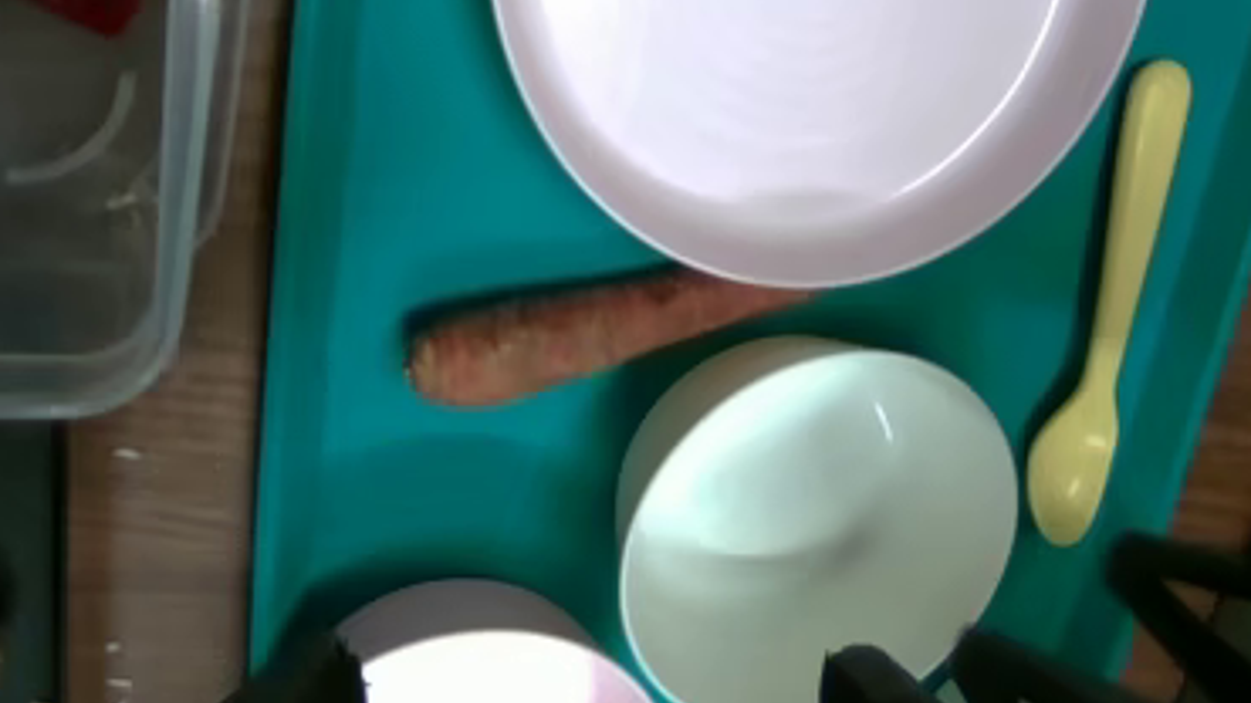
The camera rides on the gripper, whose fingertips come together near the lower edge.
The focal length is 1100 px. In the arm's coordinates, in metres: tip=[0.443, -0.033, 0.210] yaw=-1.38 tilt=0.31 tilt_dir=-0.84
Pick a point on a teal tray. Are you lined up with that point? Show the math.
Teal tray: pixel (437, 214)
Going straight down, the gripper lands at: (381, 196)
Error right in the image: about 0.014 m
Error up in the image: about -0.006 m
Image right, in the arm's axes = (cos(yaw), sin(yaw)) = (cos(-1.38), sin(-1.38)) = (0.190, -0.982)
Image up, in the arm's axes = (-sin(yaw), cos(yaw)) = (0.982, 0.190)
Move = error right * image right + error up * image up = 0.014 * (0.190, -0.982) + (-0.006) * (0.982, 0.190) = (-0.003, -0.015) m
New position = tip + move = (0.443, -0.033) + (-0.003, -0.015) = (0.440, -0.048) m
Length of the move = sqrt((-0.003)^2 + (-0.015)^2) = 0.015 m
Lined up (within 0.02 m)? 0.015 < 0.02, so yes
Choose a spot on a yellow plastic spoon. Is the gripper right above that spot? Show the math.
Yellow plastic spoon: pixel (1070, 461)
Going straight down, the gripper lands at: (381, 196)
Error right in the image: about 0.219 m
Error up in the image: about -0.096 m
Image right, in the arm's axes = (cos(yaw), sin(yaw)) = (cos(-1.38), sin(-1.38)) = (0.190, -0.982)
Image up, in the arm's axes = (-sin(yaw), cos(yaw)) = (0.982, 0.190)
Move = error right * image right + error up * image up = 0.219 * (0.190, -0.982) + (-0.096) * (0.982, 0.190) = (-0.053, -0.233) m
New position = tip + move = (0.443, -0.033) + (-0.053, -0.233) = (0.390, -0.266) m
Length of the move = sqrt((-0.053)^2 + (-0.233)^2) = 0.239 m
Lined up (within 0.02 m)? 0.239 >= 0.02, so no
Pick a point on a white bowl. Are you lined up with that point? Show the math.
White bowl: pixel (819, 485)
Going straight down, the gripper lands at: (381, 196)
Error right in the image: about 0.128 m
Error up in the image: about -0.094 m
Image right, in the arm's axes = (cos(yaw), sin(yaw)) = (cos(-1.38), sin(-1.38)) = (0.190, -0.982)
Image up, in the arm's axes = (-sin(yaw), cos(yaw)) = (0.982, 0.190)
Move = error right * image right + error up * image up = 0.128 * (0.190, -0.982) + (-0.094) * (0.982, 0.190) = (-0.068, -0.144) m
New position = tip + move = (0.443, -0.033) + (-0.068, -0.144) = (0.375, -0.177) m
Length of the move = sqrt((-0.068)^2 + (-0.144)^2) = 0.159 m
Lined up (within 0.02 m)? 0.159 >= 0.02, so no
